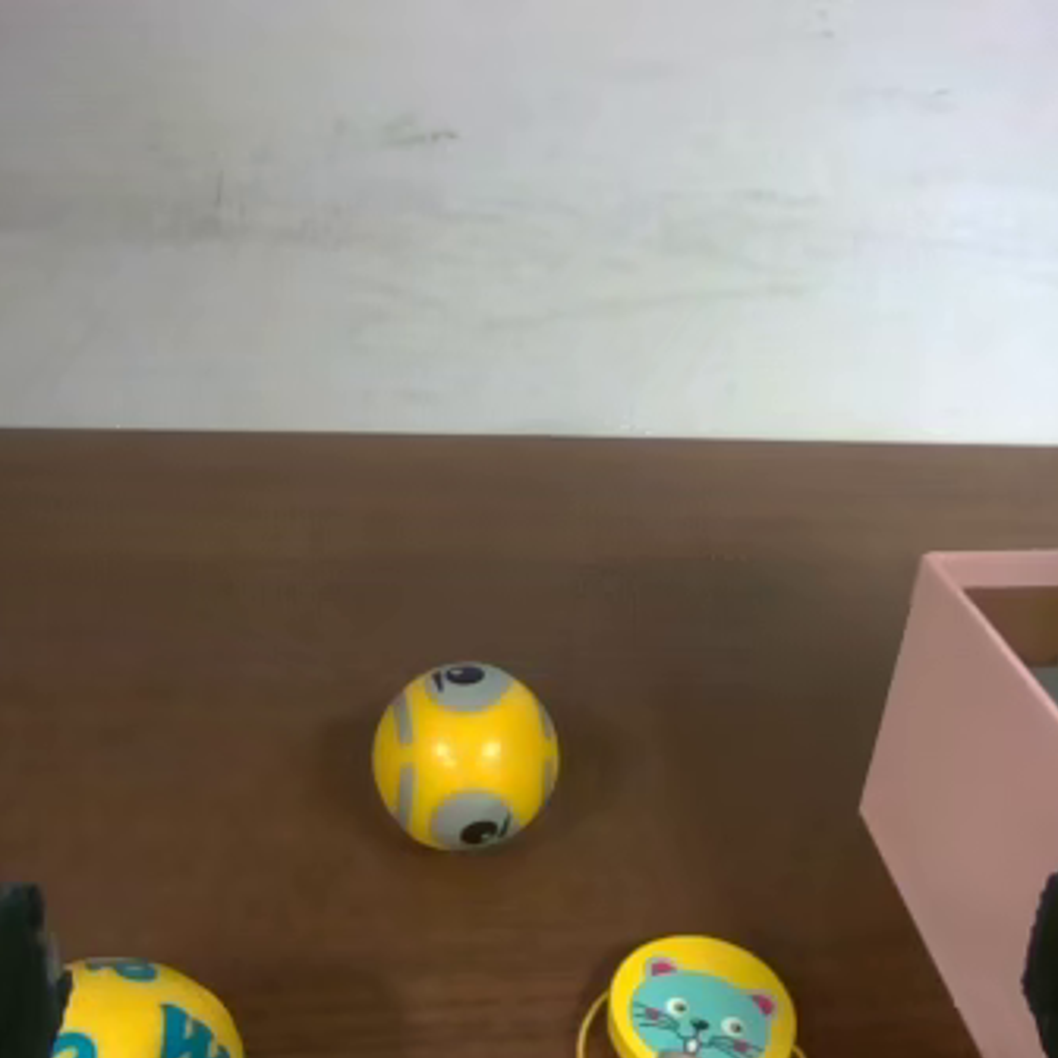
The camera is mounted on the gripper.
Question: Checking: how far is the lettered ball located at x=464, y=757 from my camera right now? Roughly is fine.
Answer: 12 in

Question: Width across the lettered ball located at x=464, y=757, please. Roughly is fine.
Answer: 2 in

